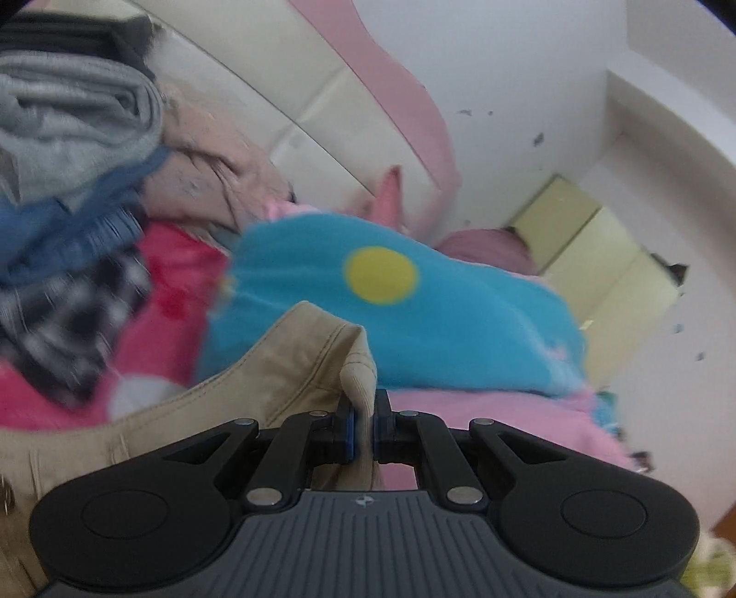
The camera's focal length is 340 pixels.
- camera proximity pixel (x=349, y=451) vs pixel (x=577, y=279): Pixel (x=349, y=451).
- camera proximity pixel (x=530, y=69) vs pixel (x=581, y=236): Pixel (x=530, y=69).
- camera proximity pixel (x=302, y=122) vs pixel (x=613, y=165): Pixel (x=302, y=122).
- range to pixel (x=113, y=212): 0.240 m.
